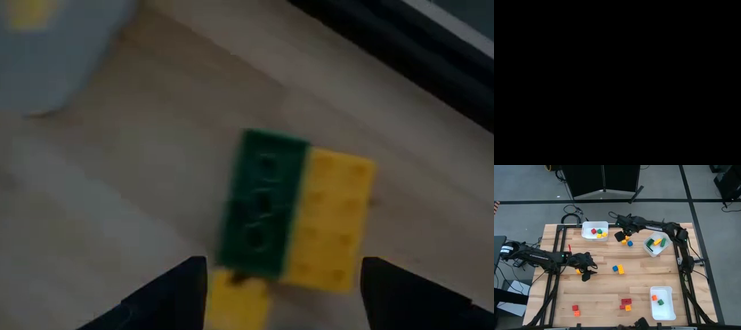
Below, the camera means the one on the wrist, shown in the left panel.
Input: In the photo, does the small yellow block at (239, 307) appear to the left of the hand?
Output: yes
Input: Does reaching the yellow brick at (339, 220) mean moving the hand left or right? Use a full sentence.
Output: To reach the yellow brick at (339, 220), the hand has to go right.
Input: How far apart are the jaw tips and the dark green brick at (262, 205)? Use a full sentence.
Output: The separation between the fingertips and the dark green brick at (262, 205) measures 65 mm.
Input: up/down in my cam frame to face the small yellow block at (239, 307)
Use a full sentence.
Output: Pointing the TCP at the small yellow block at (239, 307) means moving it in the image down.
Input: How far forward until the jaws are level with the small yellow block at (239, 307)? Use a full sentence.
Output: Projected onto the approach axis, the distance from the fingertips to the small yellow block at (239, 307) comes to 40 mm.
Input: Report the distance the yellow brick at (339, 220) lies ahead of the fingertips along the gripper's heading. Use a full sentence.
Output: The forward distance from the fingertips along the gripper's axis to the yellow brick at (339, 220) is 62 mm.
